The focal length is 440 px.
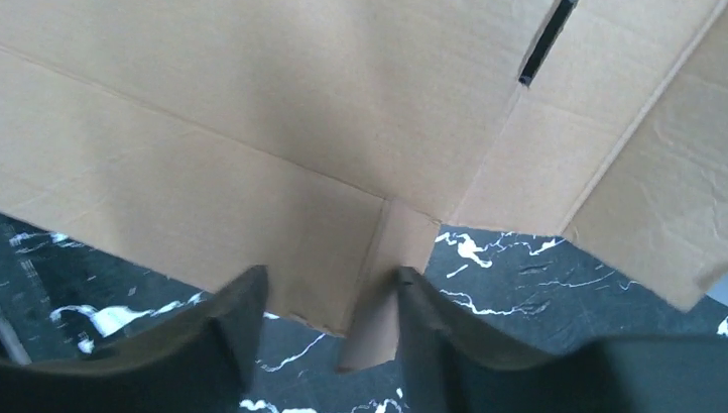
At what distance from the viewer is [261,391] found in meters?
0.223

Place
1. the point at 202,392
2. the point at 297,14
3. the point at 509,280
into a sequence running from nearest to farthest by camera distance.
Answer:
1. the point at 202,392
2. the point at 297,14
3. the point at 509,280

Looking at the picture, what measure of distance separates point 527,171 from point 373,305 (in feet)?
0.245

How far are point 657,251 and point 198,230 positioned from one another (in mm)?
169

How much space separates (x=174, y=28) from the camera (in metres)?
0.139

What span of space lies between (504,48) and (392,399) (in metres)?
0.181

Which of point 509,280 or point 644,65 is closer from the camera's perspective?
point 644,65

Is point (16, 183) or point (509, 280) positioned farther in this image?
point (509, 280)

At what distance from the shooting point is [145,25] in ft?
0.454

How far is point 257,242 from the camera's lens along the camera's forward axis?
15.3 centimetres

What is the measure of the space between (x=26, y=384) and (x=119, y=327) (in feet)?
0.632

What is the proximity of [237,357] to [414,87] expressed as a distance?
0.323 ft

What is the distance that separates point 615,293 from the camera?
0.229m

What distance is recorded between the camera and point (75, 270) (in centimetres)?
19.7

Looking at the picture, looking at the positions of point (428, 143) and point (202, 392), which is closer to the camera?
point (202, 392)

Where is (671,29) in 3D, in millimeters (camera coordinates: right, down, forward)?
(96, -55, 140)

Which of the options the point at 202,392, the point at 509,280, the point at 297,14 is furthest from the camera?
the point at 509,280

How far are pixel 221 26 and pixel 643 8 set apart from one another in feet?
0.432

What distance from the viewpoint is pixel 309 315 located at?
159 millimetres

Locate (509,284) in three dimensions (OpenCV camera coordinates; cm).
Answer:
(7.4, 3.9, 22.2)

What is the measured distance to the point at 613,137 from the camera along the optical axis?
157mm

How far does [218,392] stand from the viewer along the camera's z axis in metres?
0.087

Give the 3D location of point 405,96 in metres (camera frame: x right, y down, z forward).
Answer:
(0.014, -0.036, 0.146)
